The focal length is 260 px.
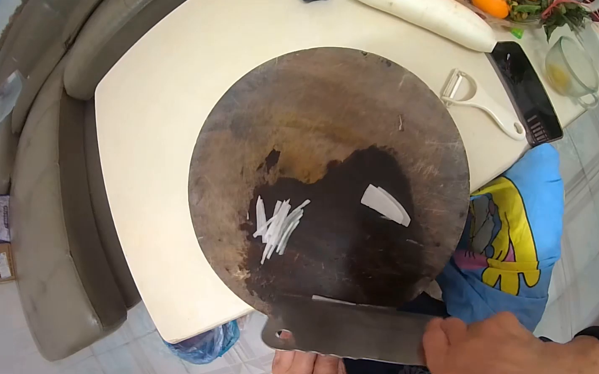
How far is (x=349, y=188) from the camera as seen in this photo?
0.820 ft

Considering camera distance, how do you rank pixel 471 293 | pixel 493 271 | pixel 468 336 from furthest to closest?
pixel 471 293
pixel 493 271
pixel 468 336

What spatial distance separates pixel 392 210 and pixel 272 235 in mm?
119

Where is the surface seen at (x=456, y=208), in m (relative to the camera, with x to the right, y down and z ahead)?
(0.155, 0.017, 0.221)

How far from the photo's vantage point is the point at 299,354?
0.189 metres

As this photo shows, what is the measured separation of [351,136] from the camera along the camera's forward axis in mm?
256

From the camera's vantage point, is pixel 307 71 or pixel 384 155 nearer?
pixel 384 155

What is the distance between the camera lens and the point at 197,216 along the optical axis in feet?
0.923

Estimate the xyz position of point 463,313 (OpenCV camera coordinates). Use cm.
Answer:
(24.3, 18.2, 29.1)

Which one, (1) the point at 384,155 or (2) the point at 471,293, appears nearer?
(1) the point at 384,155

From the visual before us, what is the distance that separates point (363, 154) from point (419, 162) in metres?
0.057

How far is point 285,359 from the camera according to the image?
19.6cm

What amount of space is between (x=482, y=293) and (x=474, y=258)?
0.192 ft

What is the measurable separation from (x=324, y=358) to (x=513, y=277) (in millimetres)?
255

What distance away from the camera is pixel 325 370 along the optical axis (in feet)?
0.599

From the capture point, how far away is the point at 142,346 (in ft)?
2.892

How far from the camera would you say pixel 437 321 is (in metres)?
0.167

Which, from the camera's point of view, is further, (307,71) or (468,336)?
(307,71)

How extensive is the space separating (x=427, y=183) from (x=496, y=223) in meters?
0.155

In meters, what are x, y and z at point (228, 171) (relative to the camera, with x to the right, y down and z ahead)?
(-0.079, -0.018, 0.280)

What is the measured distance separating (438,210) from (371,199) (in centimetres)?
6.9

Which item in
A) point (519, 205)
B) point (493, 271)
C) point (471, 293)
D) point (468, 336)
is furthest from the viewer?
point (471, 293)

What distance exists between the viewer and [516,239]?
22.9 cm
